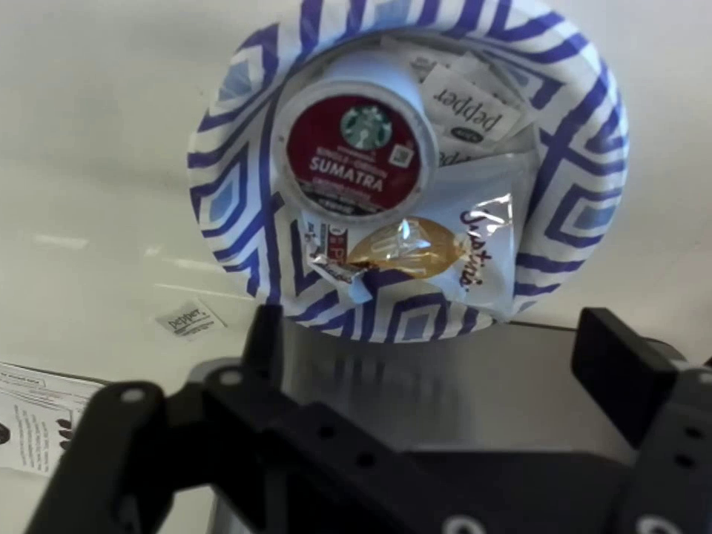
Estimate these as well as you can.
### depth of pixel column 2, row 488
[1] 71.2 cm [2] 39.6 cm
[2] 39.6 cm

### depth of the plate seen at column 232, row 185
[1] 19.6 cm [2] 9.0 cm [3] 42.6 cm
[1] 19.6 cm

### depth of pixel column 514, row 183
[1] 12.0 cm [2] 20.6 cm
[2] 20.6 cm

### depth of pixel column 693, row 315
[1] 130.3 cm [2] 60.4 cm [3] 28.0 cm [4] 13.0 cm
[3] 28.0 cm

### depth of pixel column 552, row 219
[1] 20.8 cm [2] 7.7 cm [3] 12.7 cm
[1] 20.8 cm

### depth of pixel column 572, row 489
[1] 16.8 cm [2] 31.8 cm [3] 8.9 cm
[3] 8.9 cm

